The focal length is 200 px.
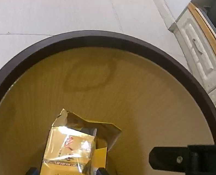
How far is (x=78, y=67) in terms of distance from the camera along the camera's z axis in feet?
0.737

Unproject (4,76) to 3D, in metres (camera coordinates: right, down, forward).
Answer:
(-0.077, -0.011, 0.140)

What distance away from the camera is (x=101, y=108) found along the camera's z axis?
0.283m

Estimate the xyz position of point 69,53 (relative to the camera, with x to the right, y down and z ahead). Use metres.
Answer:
(-0.037, -0.035, 0.200)

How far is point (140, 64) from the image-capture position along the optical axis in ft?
0.776

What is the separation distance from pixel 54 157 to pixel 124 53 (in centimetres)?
14.1

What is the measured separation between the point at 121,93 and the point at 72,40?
0.109 meters

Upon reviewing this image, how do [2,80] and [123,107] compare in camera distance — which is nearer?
[2,80]

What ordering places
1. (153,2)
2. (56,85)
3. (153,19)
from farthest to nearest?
(153,2), (153,19), (56,85)

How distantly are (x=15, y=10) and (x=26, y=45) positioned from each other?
255 millimetres

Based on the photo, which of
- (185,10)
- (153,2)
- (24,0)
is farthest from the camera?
(153,2)

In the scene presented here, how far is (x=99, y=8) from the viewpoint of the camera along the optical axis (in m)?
1.100

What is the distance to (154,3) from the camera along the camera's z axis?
54.52 inches

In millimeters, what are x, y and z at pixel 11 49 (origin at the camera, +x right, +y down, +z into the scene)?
(-381, -166, 756)

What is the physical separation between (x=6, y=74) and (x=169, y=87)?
179mm

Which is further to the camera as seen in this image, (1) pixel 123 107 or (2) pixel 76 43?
(1) pixel 123 107

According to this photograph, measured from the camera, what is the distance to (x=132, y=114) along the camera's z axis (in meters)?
0.284

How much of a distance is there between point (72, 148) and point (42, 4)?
1.007 meters

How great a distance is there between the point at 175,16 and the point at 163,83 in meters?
1.125

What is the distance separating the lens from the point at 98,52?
0.718ft

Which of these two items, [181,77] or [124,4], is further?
[124,4]

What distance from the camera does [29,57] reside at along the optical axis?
158 mm

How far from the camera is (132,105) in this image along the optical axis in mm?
277
